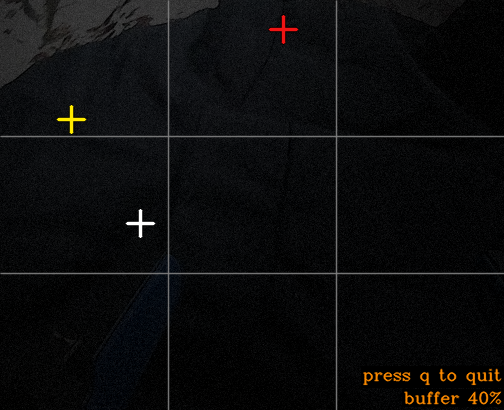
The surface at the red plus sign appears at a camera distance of 9.7 inches.
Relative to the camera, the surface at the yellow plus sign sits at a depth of 8.9 inches.
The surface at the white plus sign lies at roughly 7.6 inches from the camera.
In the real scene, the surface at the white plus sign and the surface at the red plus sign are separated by 6.1 inches, point to point.
